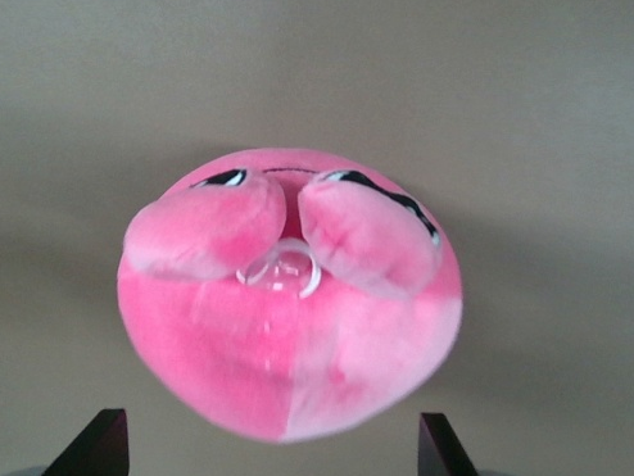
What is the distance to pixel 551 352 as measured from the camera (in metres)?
0.352

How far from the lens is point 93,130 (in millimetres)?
321

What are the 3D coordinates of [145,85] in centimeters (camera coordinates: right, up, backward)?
(-10.9, 9.7, -31.4)

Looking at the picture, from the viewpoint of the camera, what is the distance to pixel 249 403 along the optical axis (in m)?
0.220

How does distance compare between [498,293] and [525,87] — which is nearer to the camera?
[525,87]

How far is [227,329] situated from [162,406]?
0.196 meters

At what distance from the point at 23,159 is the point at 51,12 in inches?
3.76

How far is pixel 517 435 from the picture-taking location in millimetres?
369

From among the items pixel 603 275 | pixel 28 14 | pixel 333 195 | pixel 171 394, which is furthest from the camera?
pixel 171 394

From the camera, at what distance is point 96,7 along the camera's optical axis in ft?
0.996

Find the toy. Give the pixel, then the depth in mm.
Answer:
(289, 295), 196 mm

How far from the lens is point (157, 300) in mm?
225

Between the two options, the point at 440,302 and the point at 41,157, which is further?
the point at 41,157

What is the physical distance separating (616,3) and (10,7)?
36.9 cm

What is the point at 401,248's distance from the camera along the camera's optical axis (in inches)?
6.32

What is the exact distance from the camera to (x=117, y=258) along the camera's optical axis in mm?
341

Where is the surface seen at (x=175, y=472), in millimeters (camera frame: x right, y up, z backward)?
(-111, -183, -382)

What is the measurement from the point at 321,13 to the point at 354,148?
0.084 meters
